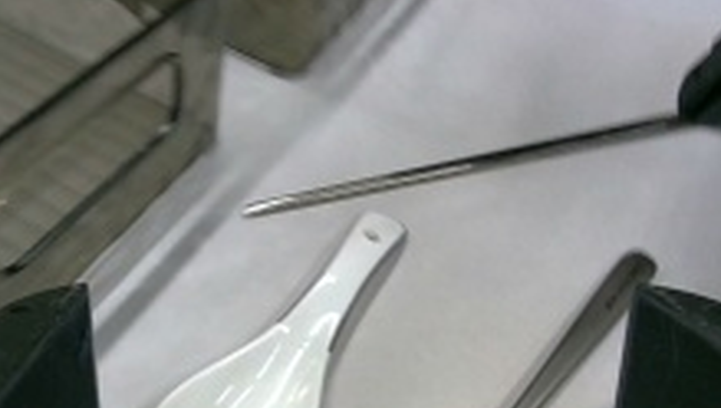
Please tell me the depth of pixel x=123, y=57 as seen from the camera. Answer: 0.189 meters.
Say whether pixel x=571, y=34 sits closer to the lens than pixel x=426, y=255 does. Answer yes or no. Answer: No.
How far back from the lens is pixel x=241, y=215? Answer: 0.259 meters.
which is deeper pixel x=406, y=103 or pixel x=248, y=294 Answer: Pixel x=406, y=103.
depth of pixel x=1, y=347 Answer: 0.076 meters.
